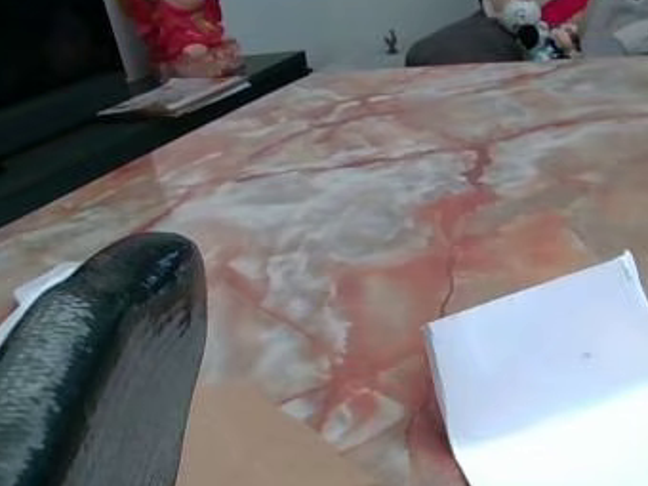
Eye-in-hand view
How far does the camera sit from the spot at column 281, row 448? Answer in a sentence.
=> Looking through the camera, the spot at column 281, row 448 is about 292 mm away.
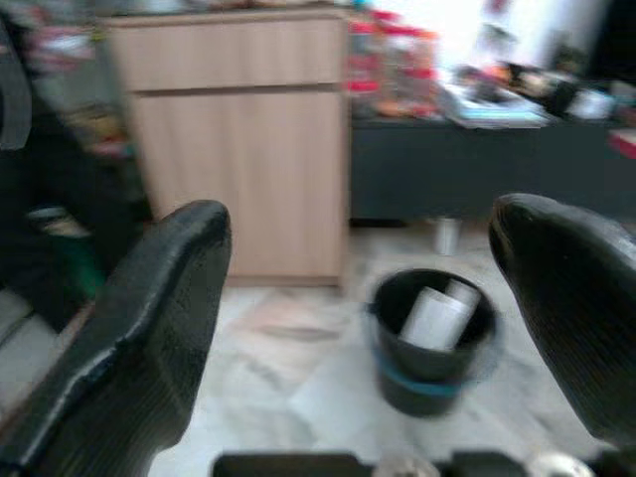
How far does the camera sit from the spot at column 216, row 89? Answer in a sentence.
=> Looking through the camera, the spot at column 216, row 89 is about 1039 mm away.
